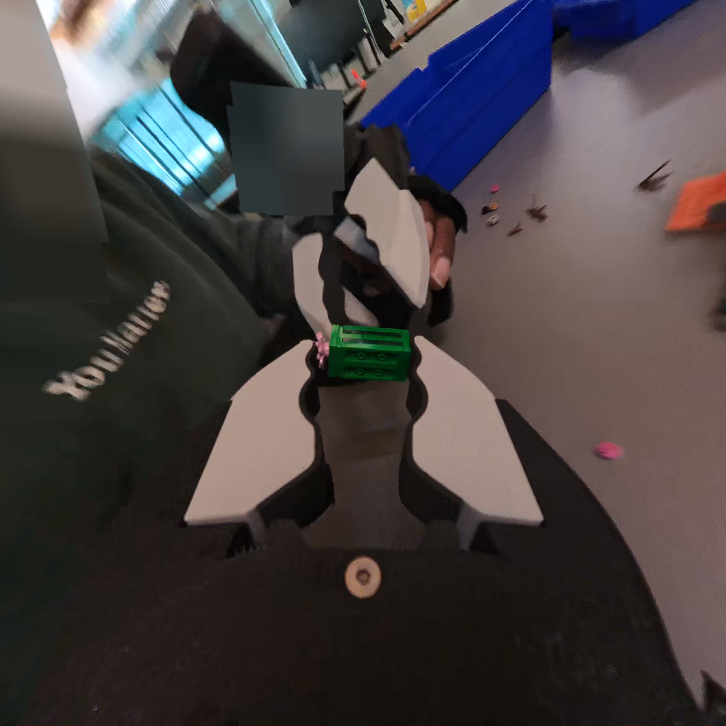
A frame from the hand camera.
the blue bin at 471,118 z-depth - 368 mm
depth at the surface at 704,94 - 259 mm
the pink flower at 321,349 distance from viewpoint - 124 mm
